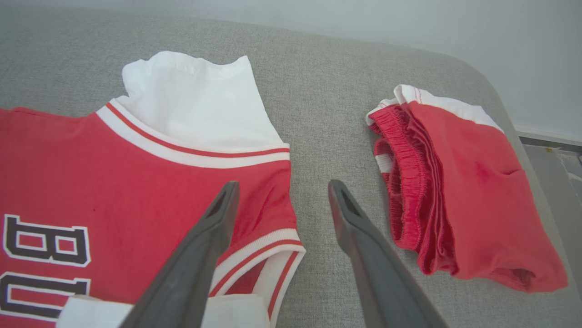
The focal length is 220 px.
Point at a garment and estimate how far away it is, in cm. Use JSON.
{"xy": [465, 217], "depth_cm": 14.9}
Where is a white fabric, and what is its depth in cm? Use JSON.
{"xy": [193, 97], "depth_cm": 19.2}
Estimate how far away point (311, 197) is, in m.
0.18
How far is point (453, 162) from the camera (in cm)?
16.1
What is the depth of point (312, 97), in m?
0.22
